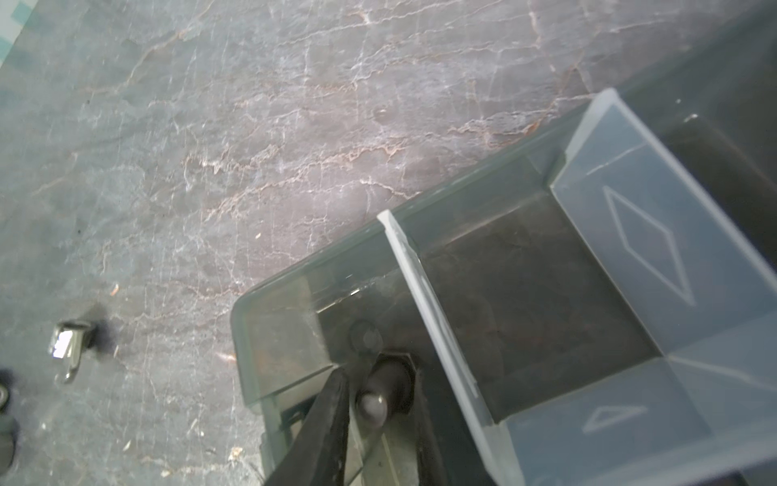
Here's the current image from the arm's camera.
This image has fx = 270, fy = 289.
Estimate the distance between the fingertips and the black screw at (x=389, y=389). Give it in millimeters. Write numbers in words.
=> Seven millimetres.
